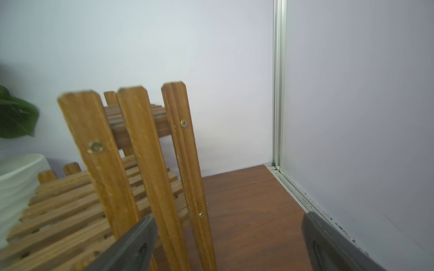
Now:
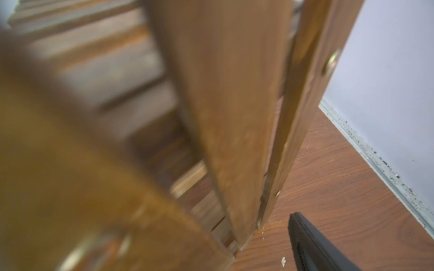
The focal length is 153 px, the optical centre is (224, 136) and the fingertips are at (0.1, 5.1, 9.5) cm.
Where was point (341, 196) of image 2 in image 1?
[290, 253]
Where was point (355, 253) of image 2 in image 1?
out of view
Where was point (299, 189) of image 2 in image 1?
[253, 247]
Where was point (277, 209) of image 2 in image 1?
[229, 267]
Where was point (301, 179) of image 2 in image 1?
[256, 238]
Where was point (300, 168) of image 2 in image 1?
[256, 228]
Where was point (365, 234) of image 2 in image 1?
out of view
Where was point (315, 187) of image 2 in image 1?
[268, 245]
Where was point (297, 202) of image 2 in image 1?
[249, 260]
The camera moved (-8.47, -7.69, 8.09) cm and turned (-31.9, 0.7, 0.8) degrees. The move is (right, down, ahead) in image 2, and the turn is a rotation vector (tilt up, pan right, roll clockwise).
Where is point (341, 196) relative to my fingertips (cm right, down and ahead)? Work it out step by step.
In image 1: (290, 253)
Lens distortion: small
With the camera's turn undone = (290, 253) rotated by (31.9, -0.7, -0.8) degrees = (276, 150)
Shift in x = 276 - 341 = -65 px
Pixels from centre = 276 - 224 = 52 px
Depth = (focal length * move right - pixels from centre * move ahead) / shift = (153 * (-8.47) - 52 * 8.09) / (-65) = (-1295.91 - 420.68) / (-65) = -1716.59 / (-65) = 26.4 cm
Right of the camera ~ 20.2 cm
Down from the camera ~ 9.8 cm
Offset = (right, down, depth) - fingertips = (20.2, 9.8, 26.4) - (0.1, 5.1, 9.5) = (20.1, 4.7, 16.9) cm
Between the fingers? no
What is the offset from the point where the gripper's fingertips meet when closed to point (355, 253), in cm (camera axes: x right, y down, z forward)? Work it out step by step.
In image 1: out of view, so can't triangulate
Estimated depth ~ 21.7 cm
Right of the camera ~ 18.7 cm
Down from the camera ~ 15.6 cm
Offset = (right, down, depth) - fingertips = (18.7, 15.6, 21.7) - (0.1, 5.1, 9.5) = (18.6, 10.5, 12.2) cm
Between the fingers? no
